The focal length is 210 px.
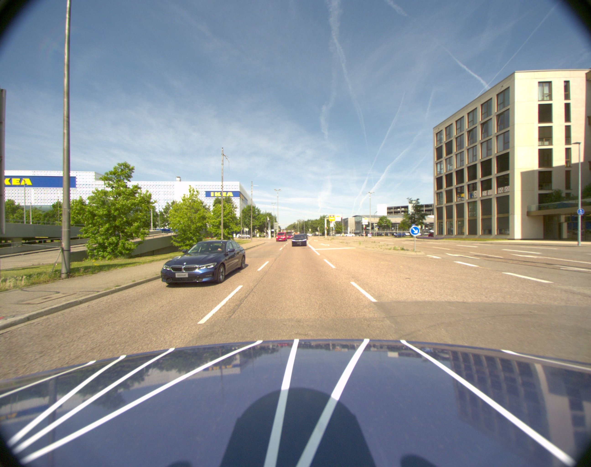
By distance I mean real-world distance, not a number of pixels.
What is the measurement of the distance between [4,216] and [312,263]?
11650 mm

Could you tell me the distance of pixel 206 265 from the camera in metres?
6.54

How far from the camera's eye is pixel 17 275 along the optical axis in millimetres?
9719

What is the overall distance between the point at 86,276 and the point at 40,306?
3804 mm

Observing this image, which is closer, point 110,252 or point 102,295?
point 102,295

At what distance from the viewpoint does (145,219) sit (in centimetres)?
1434

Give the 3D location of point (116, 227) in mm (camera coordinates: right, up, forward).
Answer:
(-12155, 563, 14022)

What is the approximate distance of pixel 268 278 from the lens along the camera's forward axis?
27.0 ft

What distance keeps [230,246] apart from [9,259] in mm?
19744

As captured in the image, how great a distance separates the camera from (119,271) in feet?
30.9

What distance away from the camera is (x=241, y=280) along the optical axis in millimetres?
7924

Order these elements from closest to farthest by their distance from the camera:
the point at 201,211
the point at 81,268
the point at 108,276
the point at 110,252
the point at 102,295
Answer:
1. the point at 102,295
2. the point at 108,276
3. the point at 81,268
4. the point at 110,252
5. the point at 201,211

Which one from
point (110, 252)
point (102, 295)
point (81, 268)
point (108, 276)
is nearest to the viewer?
point (102, 295)

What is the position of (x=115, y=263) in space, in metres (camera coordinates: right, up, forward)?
(-11.80, -1.79, 13.50)

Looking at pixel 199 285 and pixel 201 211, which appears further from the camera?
pixel 201 211

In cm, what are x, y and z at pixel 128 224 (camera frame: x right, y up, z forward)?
(-1229, 79, 1516)

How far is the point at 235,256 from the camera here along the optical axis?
28.3 ft

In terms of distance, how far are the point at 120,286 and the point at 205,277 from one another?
3118mm

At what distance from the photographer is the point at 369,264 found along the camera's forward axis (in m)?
11.4

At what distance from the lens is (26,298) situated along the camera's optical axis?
553cm

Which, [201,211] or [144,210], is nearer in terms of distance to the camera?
[144,210]

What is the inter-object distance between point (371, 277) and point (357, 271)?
1333 mm

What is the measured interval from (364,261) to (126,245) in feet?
52.3
